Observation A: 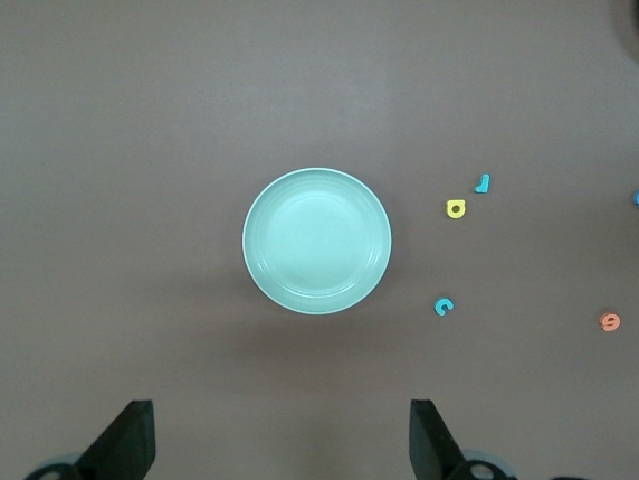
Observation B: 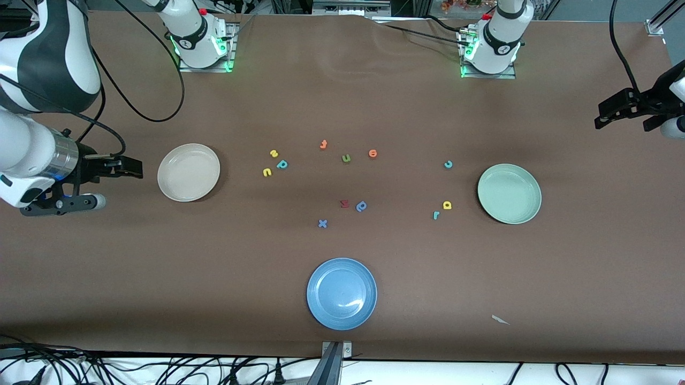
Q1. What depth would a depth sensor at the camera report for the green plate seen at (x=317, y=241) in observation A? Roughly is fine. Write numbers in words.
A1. Sixty centimetres.

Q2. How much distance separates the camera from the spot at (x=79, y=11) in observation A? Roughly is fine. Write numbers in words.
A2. Fifty-four centimetres.

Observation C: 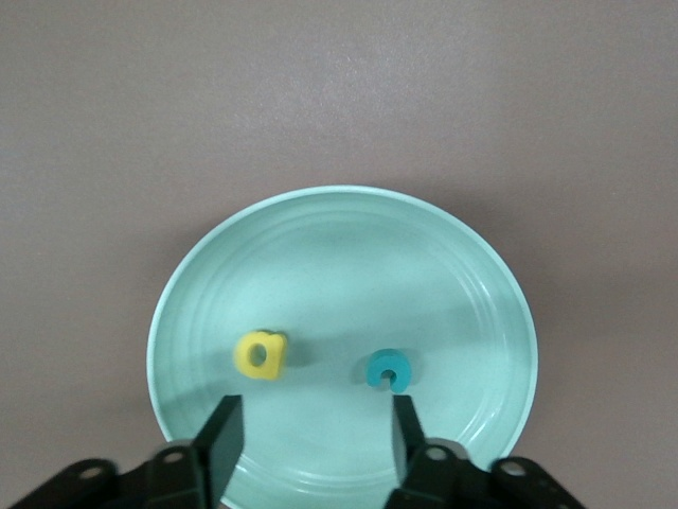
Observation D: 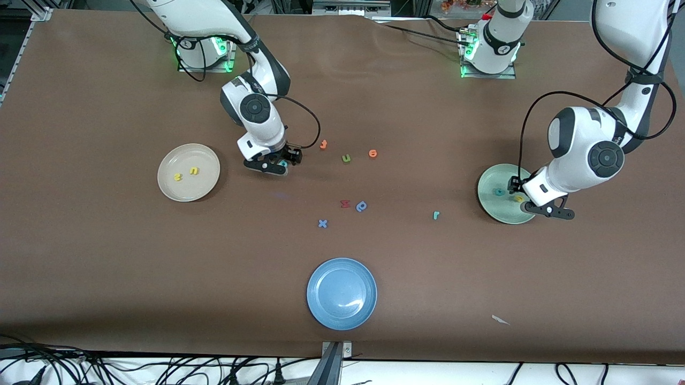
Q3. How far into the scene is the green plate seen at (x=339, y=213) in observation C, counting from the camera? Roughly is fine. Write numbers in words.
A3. Twenty centimetres.

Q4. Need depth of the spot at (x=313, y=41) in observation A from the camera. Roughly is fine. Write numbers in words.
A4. Fifty-six centimetres.

